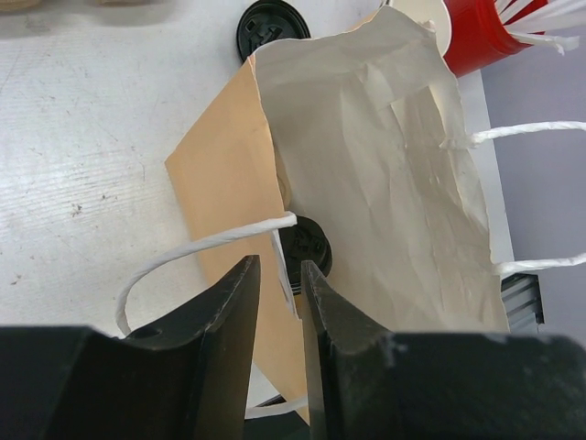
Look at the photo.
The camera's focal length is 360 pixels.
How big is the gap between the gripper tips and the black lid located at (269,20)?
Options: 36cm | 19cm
36cm
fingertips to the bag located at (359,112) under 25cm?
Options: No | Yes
Yes
